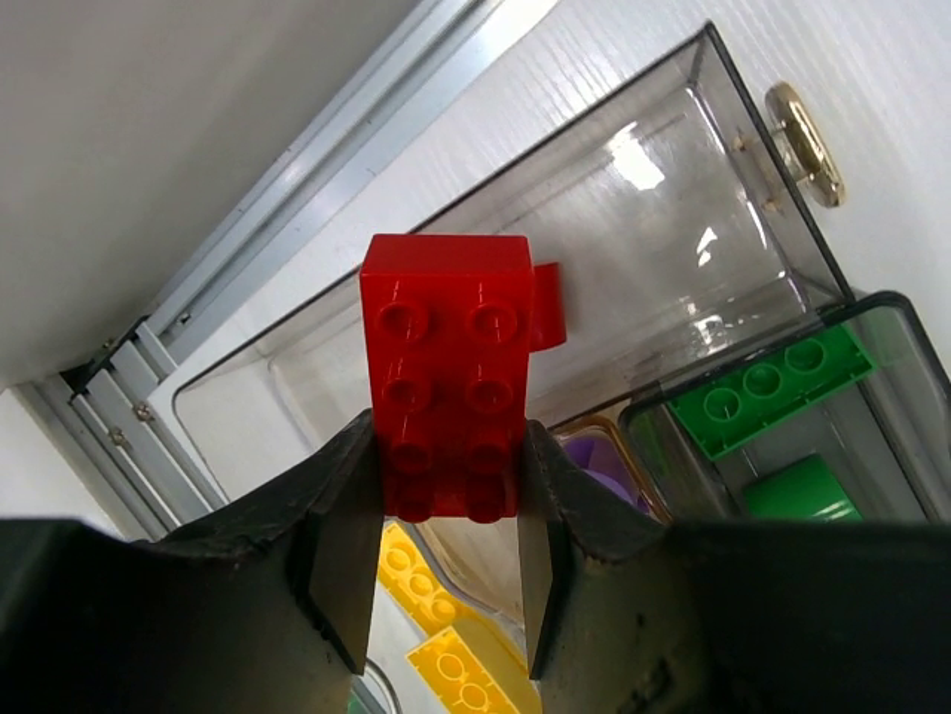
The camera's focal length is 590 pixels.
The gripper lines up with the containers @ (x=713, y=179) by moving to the right.
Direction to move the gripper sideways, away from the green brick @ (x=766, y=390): left.
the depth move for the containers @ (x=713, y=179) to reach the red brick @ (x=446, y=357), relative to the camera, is closer
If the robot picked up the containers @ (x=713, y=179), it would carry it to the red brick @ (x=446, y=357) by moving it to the left in the frame.
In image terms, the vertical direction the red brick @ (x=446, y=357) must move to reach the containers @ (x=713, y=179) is up.
